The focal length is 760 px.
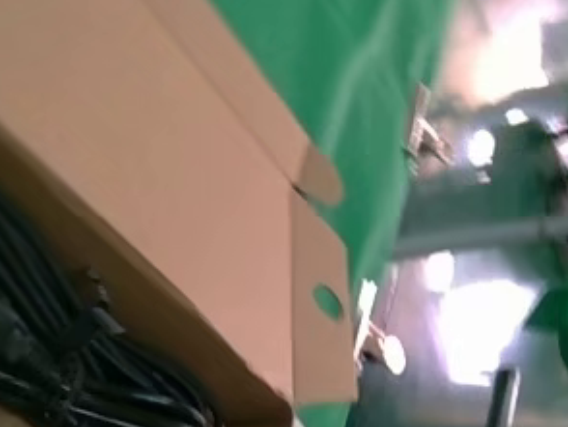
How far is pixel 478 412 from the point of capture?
255.8 centimetres

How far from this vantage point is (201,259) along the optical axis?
0.37 metres

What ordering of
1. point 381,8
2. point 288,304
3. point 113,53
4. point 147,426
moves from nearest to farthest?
point 147,426 → point 113,53 → point 288,304 → point 381,8

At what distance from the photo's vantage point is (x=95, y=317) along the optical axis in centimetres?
30.8

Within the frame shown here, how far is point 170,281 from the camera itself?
0.32m

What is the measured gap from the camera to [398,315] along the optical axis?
7.513 ft

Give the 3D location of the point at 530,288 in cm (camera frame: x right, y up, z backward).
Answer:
(99.4, -30.8, -309.1)

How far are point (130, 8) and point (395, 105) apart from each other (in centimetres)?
30.2

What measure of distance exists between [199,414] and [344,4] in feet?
1.26

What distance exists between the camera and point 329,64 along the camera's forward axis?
0.58 metres

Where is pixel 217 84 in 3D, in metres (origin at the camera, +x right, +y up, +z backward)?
(-0.040, 0.076, -0.464)

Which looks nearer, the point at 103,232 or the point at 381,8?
the point at 103,232

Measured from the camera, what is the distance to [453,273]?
259.9cm

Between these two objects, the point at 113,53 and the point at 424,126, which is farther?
the point at 424,126

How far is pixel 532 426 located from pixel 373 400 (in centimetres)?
105.4

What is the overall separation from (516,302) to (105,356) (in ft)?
9.31

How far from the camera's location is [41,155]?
0.924ft

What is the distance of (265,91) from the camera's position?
19.97 inches

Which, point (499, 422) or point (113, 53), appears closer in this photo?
point (113, 53)

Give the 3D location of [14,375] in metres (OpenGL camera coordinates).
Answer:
(-0.104, -0.062, -0.283)

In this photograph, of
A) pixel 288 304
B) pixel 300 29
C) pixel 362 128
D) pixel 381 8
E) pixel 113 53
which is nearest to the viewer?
pixel 113 53

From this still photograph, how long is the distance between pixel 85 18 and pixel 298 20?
0.21 m

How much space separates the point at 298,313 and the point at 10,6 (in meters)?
0.21
